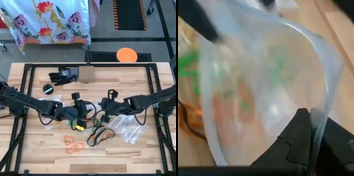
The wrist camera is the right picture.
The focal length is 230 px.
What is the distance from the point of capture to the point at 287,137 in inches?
2.95

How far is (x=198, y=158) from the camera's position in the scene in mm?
253

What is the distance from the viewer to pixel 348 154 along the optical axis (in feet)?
0.208

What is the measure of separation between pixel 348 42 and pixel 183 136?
279mm

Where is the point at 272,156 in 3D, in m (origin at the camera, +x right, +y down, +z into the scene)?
(0.002, 0.019, 0.064)

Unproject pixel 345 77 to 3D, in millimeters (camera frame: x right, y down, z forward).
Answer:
(119, -16, 326)

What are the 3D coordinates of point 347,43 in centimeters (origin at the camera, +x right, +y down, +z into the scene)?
(13.4, -7.3, 36.0)

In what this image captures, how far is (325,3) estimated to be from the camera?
405mm

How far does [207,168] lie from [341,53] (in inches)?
13.52

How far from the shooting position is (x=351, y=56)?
13.68 inches

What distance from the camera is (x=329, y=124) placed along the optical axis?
0.281 feet

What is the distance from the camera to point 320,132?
0.081 metres

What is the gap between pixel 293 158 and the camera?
0.062m

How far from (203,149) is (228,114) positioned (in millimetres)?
45

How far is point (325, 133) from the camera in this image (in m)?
0.077
